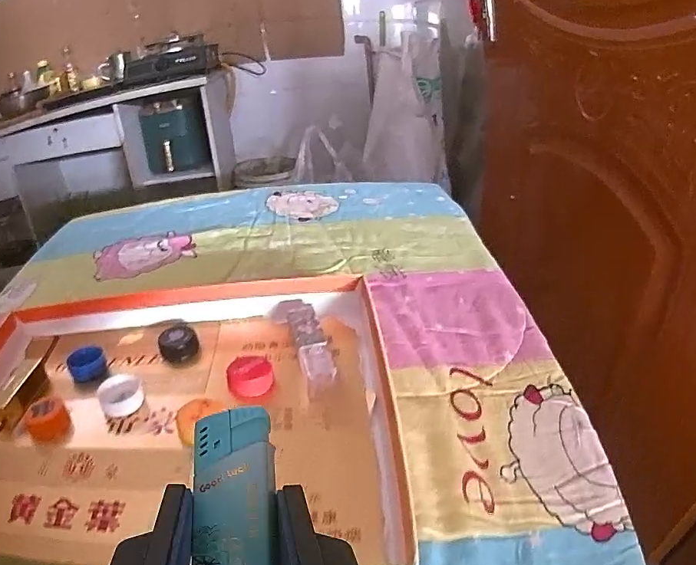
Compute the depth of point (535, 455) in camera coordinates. About 252 millimetres.
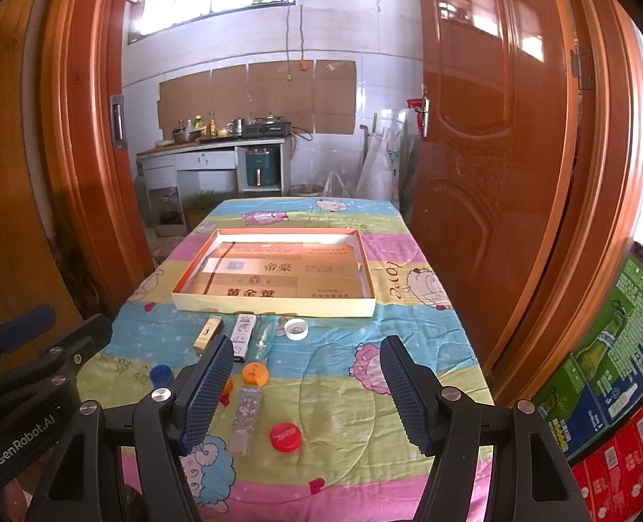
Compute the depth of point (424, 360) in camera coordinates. About 309 millimetres.
